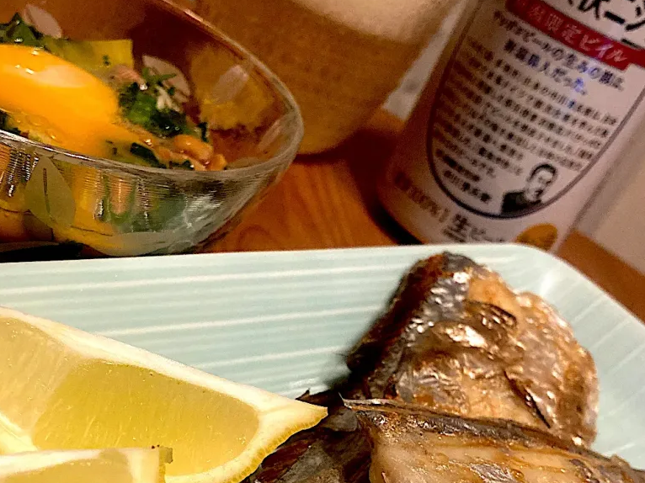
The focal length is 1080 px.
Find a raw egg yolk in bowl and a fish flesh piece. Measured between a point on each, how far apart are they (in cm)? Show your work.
Raw egg yolk in bowl: pixel (43, 97), depth ≈ 23.6 cm
Fish flesh piece: pixel (478, 352), depth ≈ 24.7 cm
Difference across the image ≈ 11.1 cm
Depth difference = 24.7 − 23.6 = 1.1 cm
Distance = √(difference across the image² + depth difference²) = √(11.1² + 1.1²) = 11.2 cm
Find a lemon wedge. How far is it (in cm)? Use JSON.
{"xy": [98, 397], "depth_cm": 19.5}
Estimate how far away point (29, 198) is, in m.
0.212
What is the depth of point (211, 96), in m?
0.285
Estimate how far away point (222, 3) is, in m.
0.320
